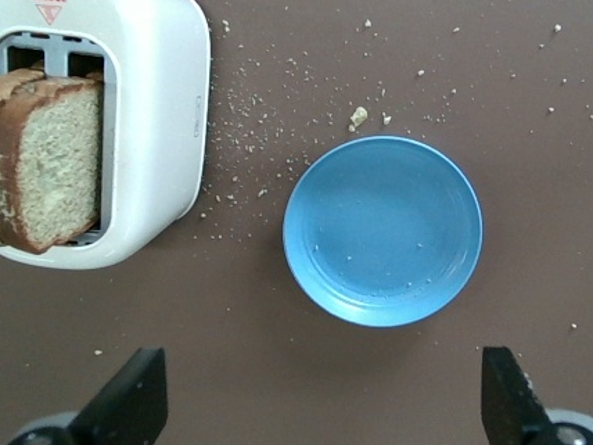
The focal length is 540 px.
**Taking the white toaster as zero, is the gripper's sideways error toward the camera's left or right?
a) right
b) left**
a

**A stop to keep the white toaster from being shoved away by the gripper should go on which side of the white toaster, right or left, in the camera's view?
a) right
b) left**
b

